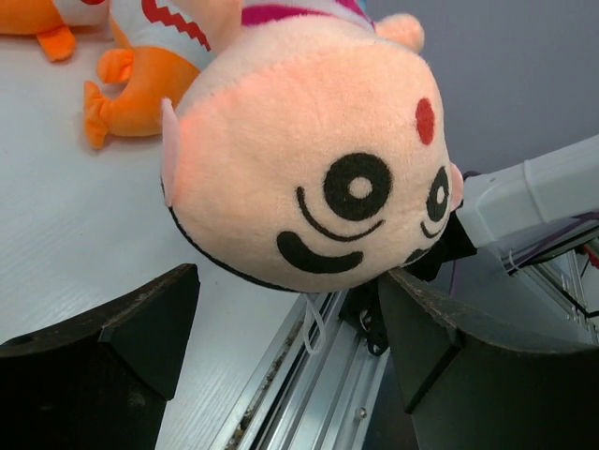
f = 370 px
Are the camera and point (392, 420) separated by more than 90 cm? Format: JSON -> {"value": false}
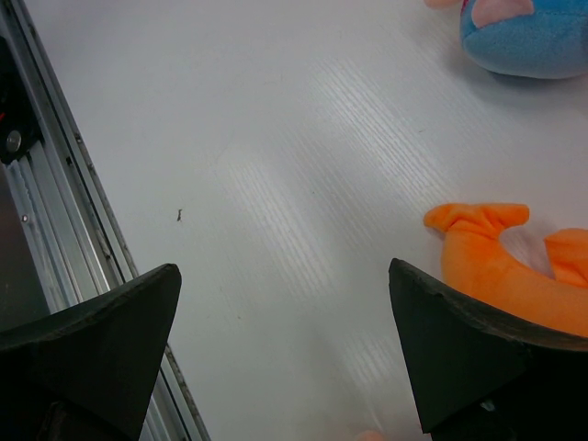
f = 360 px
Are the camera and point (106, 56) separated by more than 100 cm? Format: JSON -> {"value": false}
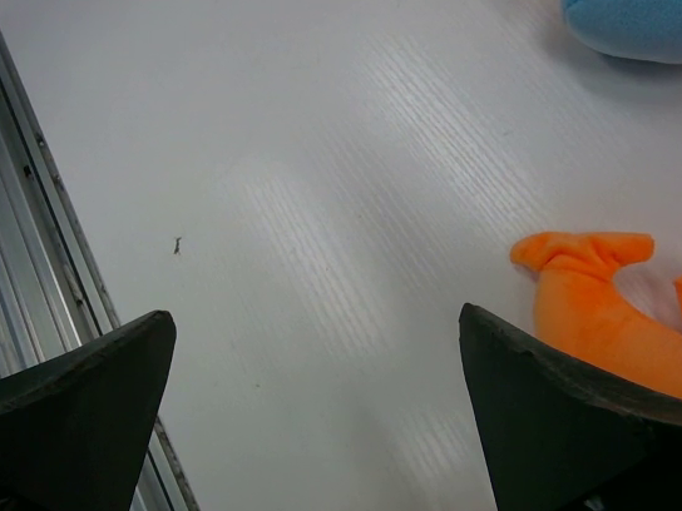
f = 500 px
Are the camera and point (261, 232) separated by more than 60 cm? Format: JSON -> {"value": false}
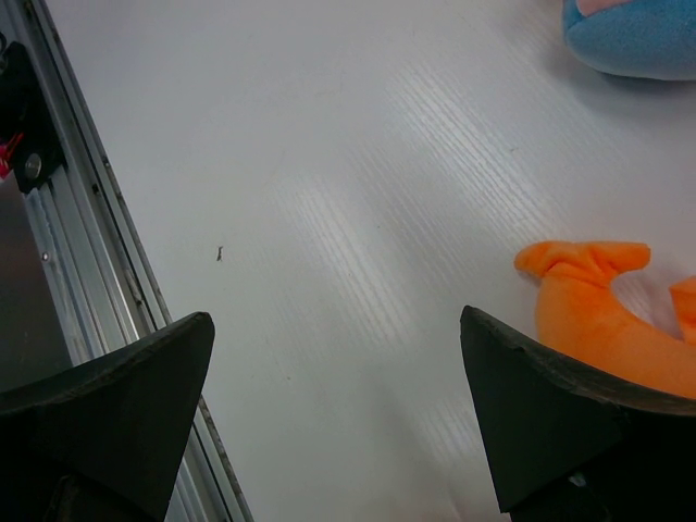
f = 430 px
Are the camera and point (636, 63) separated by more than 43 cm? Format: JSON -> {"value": false}
